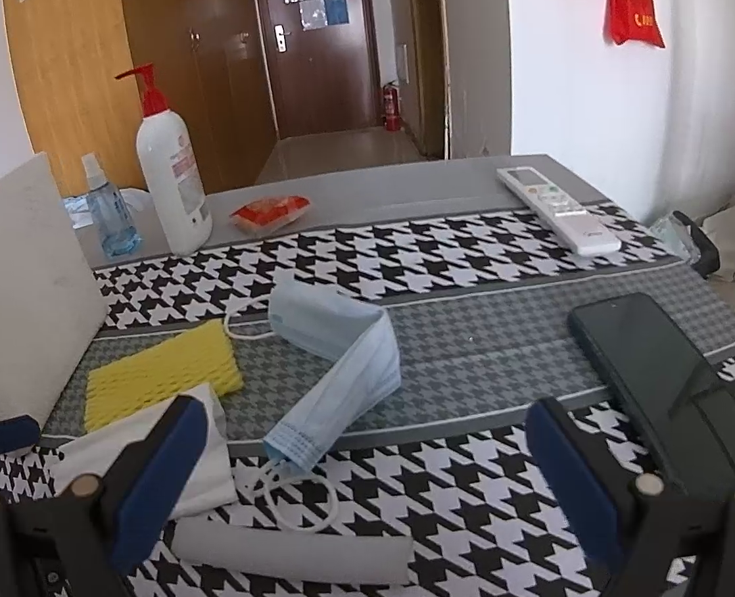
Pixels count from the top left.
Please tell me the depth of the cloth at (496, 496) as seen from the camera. ~16.5 centimeters.
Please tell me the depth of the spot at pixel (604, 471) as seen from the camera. ~7.1 centimeters.
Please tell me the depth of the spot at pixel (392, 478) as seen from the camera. ~18.1 centimeters.
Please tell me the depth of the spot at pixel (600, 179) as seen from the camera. ~131.3 centimeters.
